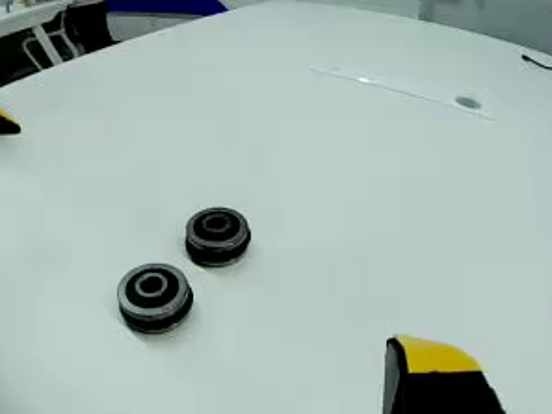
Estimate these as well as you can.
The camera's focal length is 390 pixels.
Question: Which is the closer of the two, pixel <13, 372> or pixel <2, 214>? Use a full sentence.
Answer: Pixel <13, 372> and pixel <2, 214> differ in depth, and the closer of them is pixel <13, 372>.

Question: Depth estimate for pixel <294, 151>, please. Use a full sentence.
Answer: The estimated depth of pixel <294, 151> from the camera is 38.0 centimetres.

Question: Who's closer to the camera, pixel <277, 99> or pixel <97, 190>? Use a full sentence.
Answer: In this photo, of pixel <277, 99> and pixel <97, 190>, the one closer to the camera is pixel <97, 190>.

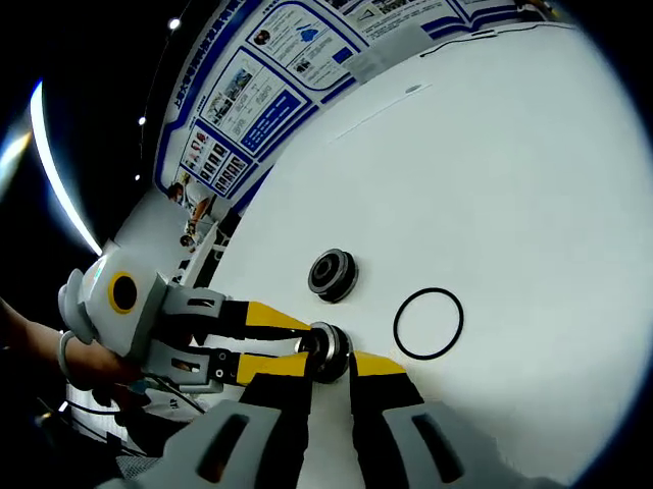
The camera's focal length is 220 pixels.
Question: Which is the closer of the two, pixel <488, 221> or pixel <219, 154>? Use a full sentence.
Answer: Pixel <488, 221> and pixel <219, 154> differ in depth, and the closer of them is pixel <488, 221>.

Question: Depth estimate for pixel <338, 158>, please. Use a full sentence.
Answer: The estimated depth of pixel <338, 158> from the camera is 36.7 centimetres.

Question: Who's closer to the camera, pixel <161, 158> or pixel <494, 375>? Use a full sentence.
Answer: In this photo, of pixel <161, 158> and pixel <494, 375>, the one closer to the camera is pixel <494, 375>.

